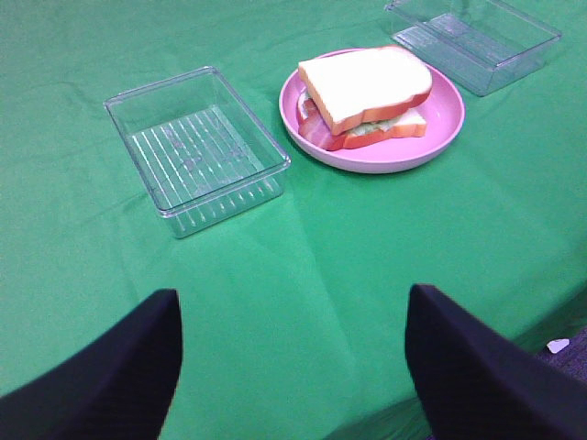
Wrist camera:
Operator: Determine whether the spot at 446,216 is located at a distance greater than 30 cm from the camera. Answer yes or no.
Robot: yes
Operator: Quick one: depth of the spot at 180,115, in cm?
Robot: 55.4 cm
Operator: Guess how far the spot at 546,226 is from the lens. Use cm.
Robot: 44.4 cm
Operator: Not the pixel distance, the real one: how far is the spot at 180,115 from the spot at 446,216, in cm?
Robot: 33.0 cm
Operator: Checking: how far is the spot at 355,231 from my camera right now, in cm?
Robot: 44.1 cm
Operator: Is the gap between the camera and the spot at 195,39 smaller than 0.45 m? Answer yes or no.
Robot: no
